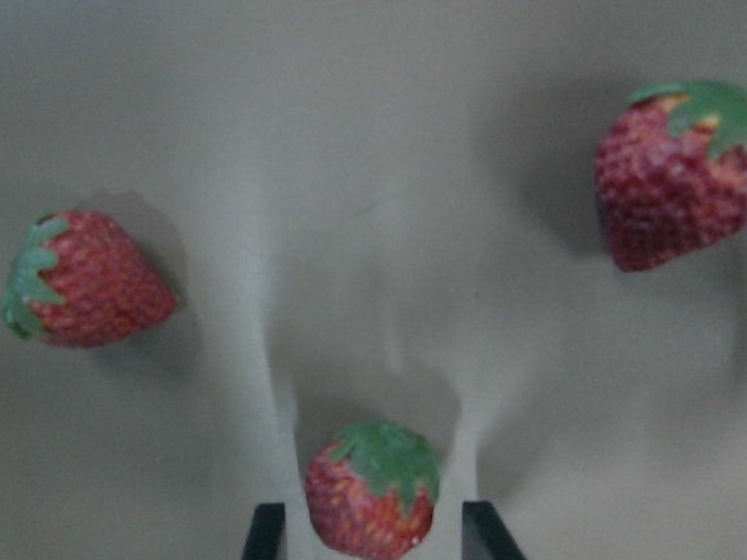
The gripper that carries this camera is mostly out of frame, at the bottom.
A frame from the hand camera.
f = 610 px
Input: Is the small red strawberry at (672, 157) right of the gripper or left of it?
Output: right
